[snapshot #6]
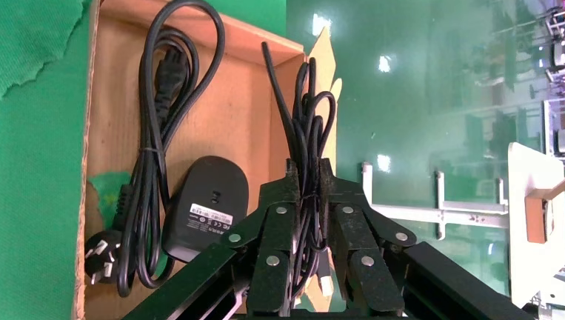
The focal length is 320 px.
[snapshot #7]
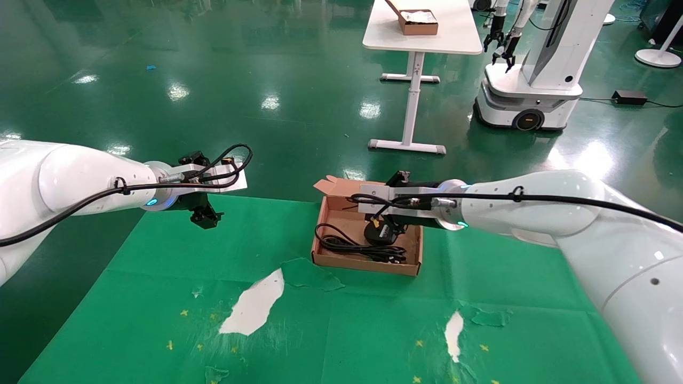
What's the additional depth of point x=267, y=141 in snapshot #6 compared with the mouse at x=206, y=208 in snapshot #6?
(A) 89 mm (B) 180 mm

A

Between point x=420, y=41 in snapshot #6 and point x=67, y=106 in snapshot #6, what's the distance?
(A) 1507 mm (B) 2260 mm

B

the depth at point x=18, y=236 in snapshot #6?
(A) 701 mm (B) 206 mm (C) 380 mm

B

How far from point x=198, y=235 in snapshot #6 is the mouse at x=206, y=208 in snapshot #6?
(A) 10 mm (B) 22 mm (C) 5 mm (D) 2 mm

B

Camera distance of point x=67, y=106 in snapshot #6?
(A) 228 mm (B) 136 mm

A

